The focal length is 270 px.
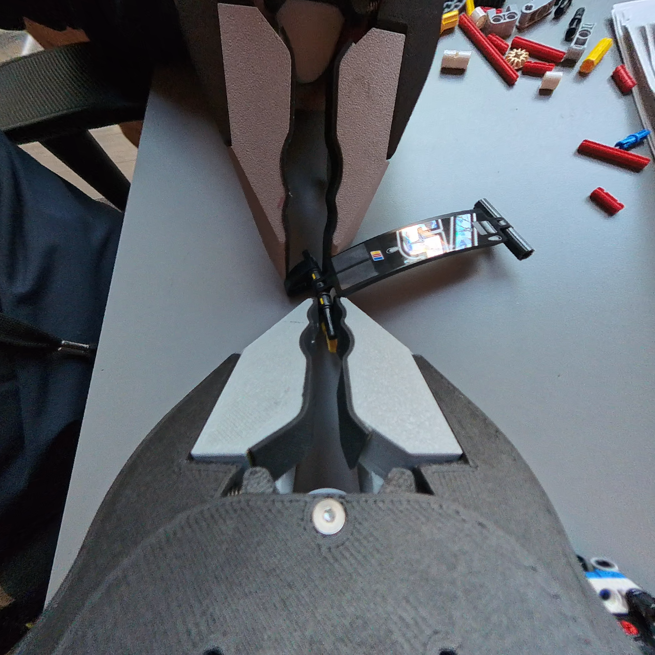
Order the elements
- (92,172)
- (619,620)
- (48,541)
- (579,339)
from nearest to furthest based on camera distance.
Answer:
(619,620)
(579,339)
(48,541)
(92,172)

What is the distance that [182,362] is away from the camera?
164mm

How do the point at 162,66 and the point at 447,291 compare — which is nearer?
the point at 447,291

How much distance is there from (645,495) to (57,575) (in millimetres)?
285

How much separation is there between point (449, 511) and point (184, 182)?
23.4 centimetres

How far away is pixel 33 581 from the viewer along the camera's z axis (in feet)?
0.70

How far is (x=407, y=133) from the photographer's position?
171 millimetres

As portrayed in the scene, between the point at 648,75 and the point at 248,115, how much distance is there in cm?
20.7

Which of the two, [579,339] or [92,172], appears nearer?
[579,339]

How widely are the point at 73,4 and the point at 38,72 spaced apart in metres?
0.12

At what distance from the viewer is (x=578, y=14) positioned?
161 mm

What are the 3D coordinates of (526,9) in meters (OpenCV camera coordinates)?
(0.121, -0.193, 0.167)

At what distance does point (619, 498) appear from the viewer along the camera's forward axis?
113 mm

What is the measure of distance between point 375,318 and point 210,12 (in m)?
0.13

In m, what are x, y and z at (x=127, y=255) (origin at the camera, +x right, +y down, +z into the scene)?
(-0.138, -0.049, 0.189)

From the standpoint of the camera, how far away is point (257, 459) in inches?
2.52

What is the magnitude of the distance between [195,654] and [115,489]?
35 mm

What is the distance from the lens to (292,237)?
0.557 feet

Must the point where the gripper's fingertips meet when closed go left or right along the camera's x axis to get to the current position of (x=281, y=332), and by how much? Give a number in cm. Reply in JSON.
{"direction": "left", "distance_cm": 1.7}

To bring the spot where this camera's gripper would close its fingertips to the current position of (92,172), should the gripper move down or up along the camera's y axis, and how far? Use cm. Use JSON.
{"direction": "up", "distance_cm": 17.5}

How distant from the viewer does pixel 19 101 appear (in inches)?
10.37

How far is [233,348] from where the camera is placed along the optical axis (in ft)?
0.53

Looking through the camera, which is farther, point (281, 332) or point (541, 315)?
point (541, 315)

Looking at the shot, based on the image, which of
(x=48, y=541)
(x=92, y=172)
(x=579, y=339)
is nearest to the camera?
(x=579, y=339)

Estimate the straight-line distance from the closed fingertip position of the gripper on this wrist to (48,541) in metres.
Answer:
0.30

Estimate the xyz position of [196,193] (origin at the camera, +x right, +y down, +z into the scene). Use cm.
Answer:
(-9.1, -9.3, 19.1)

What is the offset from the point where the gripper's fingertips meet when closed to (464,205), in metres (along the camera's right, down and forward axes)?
(0.077, -0.054, 0.001)
